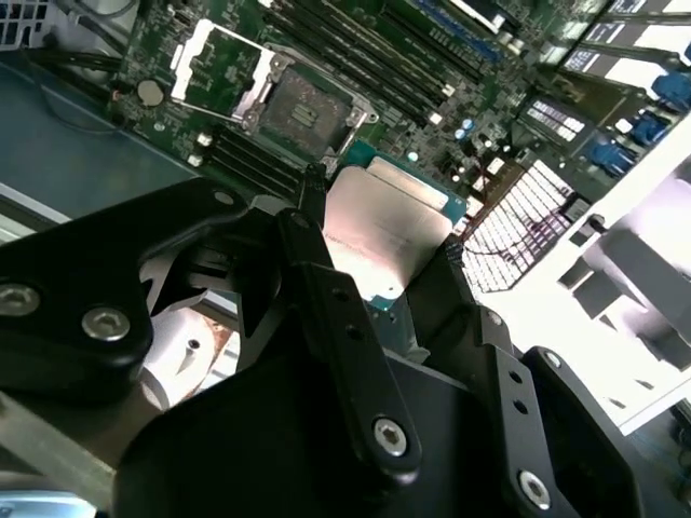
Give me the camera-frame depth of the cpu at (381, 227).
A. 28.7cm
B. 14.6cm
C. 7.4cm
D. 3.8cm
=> B. 14.6cm
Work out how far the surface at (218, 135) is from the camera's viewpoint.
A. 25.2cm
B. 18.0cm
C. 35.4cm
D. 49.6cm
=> C. 35.4cm
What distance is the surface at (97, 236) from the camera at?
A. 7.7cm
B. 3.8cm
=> A. 7.7cm
